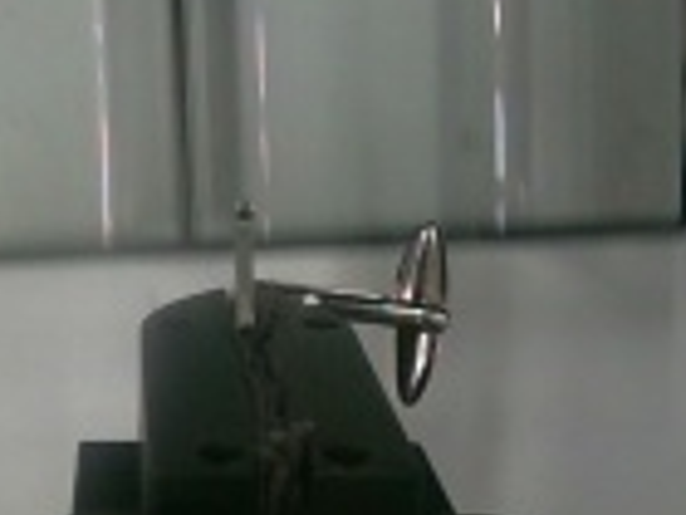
<question>I'd like the distance from the camera to the surface at x=521, y=301. Report lengths in metres. Answer in JSON.</question>
<answer>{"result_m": 0.181}</answer>
<question>What is the direct line distance between the surface at x=7, y=237 and the surface at x=619, y=321? Report lengths in metres. Answer in JSON.</question>
<answer>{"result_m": 0.100}</answer>
<question>What is the Euclidean distance between the surface at x=36, y=85 and the surface at x=100, y=164? Report lengths in metres. Answer in JSON.</question>
<answer>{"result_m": 0.016}</answer>
<question>For this image, determine the depth of the surface at x=232, y=139. Report lengths in metres. Answer in JSON.</question>
<answer>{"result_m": 0.174}</answer>
<question>I want to know how far the surface at x=36, y=85 is from the camera. Report lengths in metres. Answer in JSON.</question>
<answer>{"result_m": 0.170}</answer>
<question>Find the distance between the surface at x=7, y=237 and the camera. Report lengths in metres. Answer in JSON.</question>
<answer>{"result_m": 0.170}</answer>
